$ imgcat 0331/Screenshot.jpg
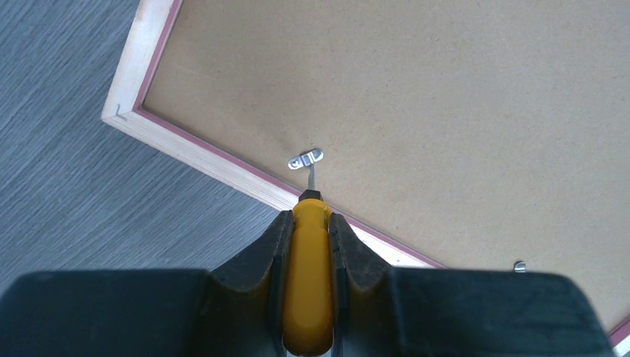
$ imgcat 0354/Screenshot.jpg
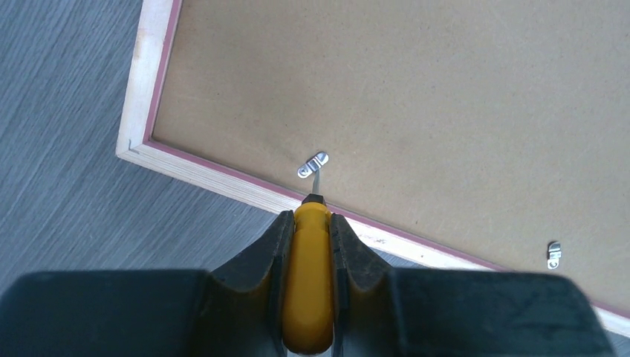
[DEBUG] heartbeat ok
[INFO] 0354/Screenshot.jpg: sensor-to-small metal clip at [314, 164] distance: 21.7 cm
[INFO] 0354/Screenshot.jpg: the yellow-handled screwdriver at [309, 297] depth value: 8.9 cm
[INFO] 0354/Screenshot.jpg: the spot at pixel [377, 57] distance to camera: 19.0 cm
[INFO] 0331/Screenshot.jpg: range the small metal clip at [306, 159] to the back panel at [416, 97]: 8.0 cm
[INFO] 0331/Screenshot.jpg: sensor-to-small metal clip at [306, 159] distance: 21.6 cm
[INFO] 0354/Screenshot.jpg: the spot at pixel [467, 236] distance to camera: 23.4 cm
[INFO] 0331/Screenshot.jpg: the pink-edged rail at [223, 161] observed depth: 21.0 cm
